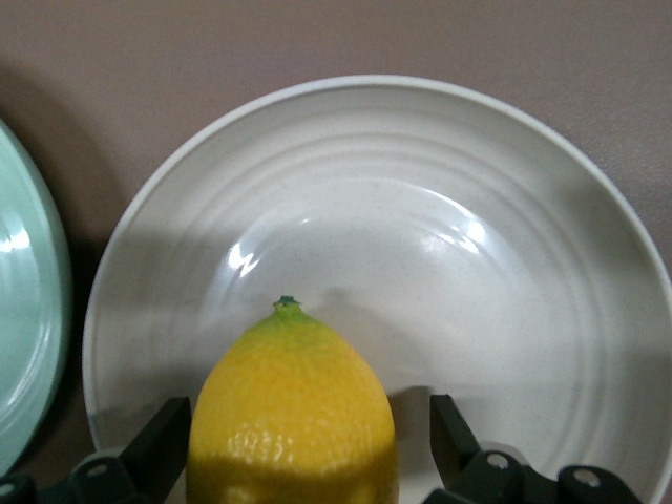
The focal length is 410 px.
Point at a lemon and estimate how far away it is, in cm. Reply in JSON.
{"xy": [292, 425], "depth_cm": 10.1}
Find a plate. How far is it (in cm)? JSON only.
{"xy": [427, 219], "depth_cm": 14.3}
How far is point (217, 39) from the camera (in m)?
0.154
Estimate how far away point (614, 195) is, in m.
0.126
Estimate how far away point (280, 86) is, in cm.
15.3
